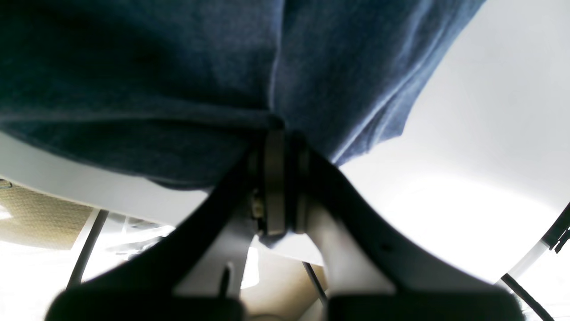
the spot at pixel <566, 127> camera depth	21.7 centimeters
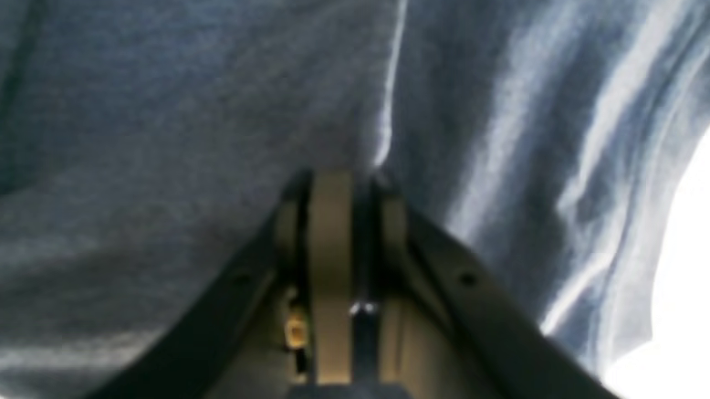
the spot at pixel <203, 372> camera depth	6.2 centimeters
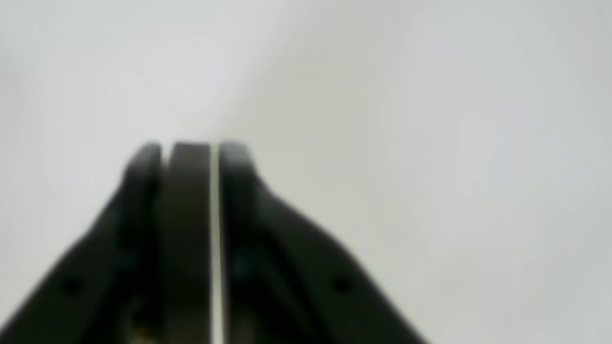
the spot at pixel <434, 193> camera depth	24.1 centimeters
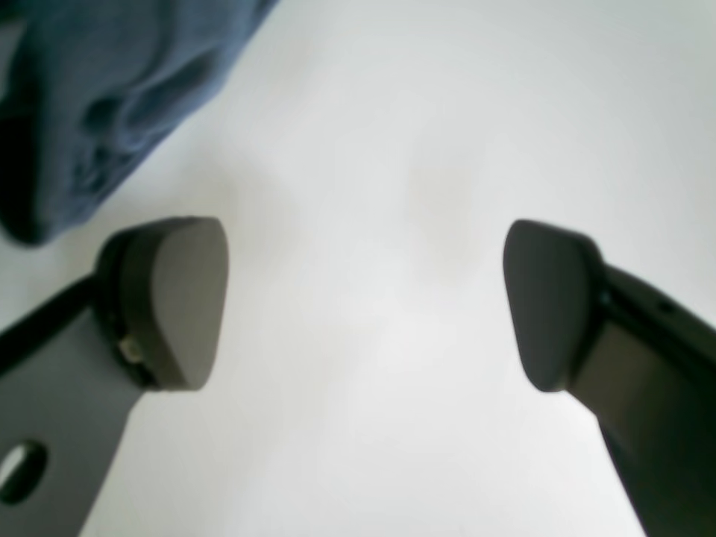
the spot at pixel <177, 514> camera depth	18.5 centimeters
